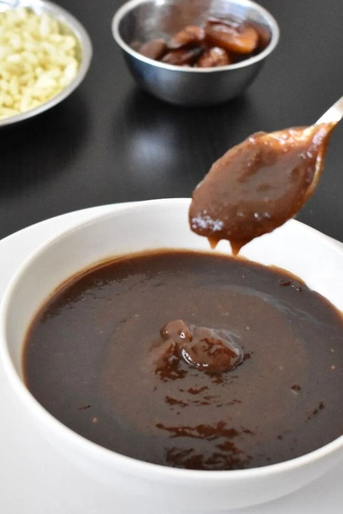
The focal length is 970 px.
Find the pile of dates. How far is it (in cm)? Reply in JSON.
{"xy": [208, 44], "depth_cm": 55.3}
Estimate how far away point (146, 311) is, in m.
0.382
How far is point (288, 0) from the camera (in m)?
0.695
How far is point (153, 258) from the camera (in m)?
0.408
